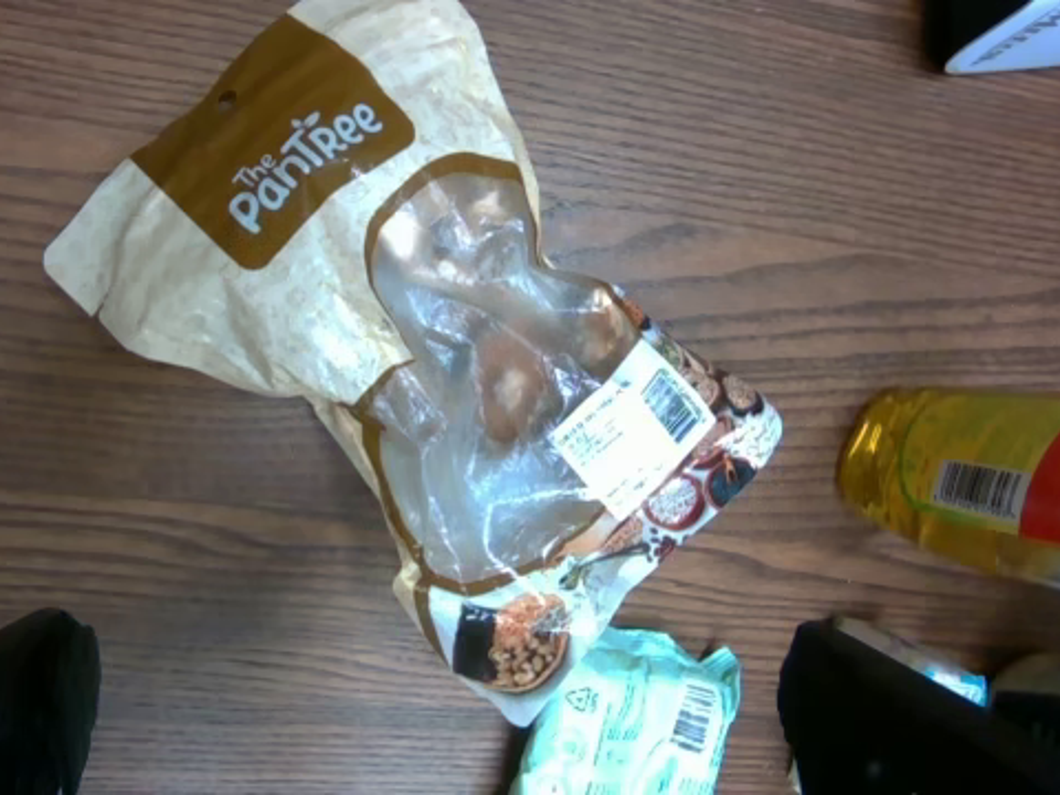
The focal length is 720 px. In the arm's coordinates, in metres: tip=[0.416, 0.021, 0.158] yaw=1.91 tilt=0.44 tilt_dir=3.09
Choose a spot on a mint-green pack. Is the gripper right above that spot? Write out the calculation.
Mint-green pack: pixel (634, 721)
Going straight down, the gripper lands at: (349, 469)
Error right in the picture ≈ 0.102 m
Error up in the picture ≈ -0.091 m
Picture right, in the arm's axes = (cos(yaw), sin(yaw)) = (cos(1.91), sin(1.91)) = (-0.333, 0.943)
Picture up, in the arm's axes = (-sin(yaw), cos(yaw)) = (-0.943, -0.333)
Move = error right * picture right + error up * picture up = 0.102 * (-0.333, 0.943) + (-0.091) * (-0.943, -0.333) = (0.052, 0.126) m
New position = tip + move = (0.416, 0.021) + (0.052, 0.126) = (0.468, 0.147) m
Distance to move = sqrt(0.052^2 + 0.126^2) = 0.136 m
Lined up (within 0.02 m)? 0.136 >= 0.02, so no
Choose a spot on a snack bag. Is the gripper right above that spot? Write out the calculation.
Snack bag: pixel (301, 255)
Going straight down, the gripper lands at: (349, 469)
Error right in the picture ≈ -0.017 m
Error up in the picture ≈ 0.067 m
Picture right, in the arm's axes = (cos(yaw), sin(yaw)) = (cos(1.91), sin(1.91)) = (-0.333, 0.943)
Picture up, in the arm's axes = (-sin(yaw), cos(yaw)) = (-0.943, -0.333)
Move = error right * picture right + error up * picture up = -0.017 * (-0.333, 0.943) + 0.067 * (-0.943, -0.333) = (-0.058, -0.038) m
New position = tip + move = (0.416, 0.021) + (-0.058, -0.038) = (0.358, -0.017) m
Distance to move = sqrt((-0.058)^2 + (-0.038)^2) = 0.069 m
Lined up (within 0.02 m)? 0.069 >= 0.02, so no
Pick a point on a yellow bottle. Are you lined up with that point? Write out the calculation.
Yellow bottle: pixel (992, 473)
Going straight down, the gripper lands at: (349, 469)
Error right in the picture ≈ 0.202 m
Error up in the picture ≈ 0.004 m
Picture right, in the arm's axes = (cos(yaw), sin(yaw)) = (cos(1.91), sin(1.91)) = (-0.333, 0.943)
Picture up, in the arm's axes = (-sin(yaw), cos(yaw)) = (-0.943, -0.333)
Move = error right * picture right + error up * picture up = 0.202 * (-0.333, 0.943) + 0.004 * (-0.943, -0.333) = (-0.071, 0.189) m
New position = tip + move = (0.416, 0.021) + (-0.071, 0.189) = (0.345, 0.210) m
Distance to move = sqrt((-0.071)^2 + 0.189^2) = 0.202 m
Lined up (within 0.02 m)? 0.202 >= 0.02, so no
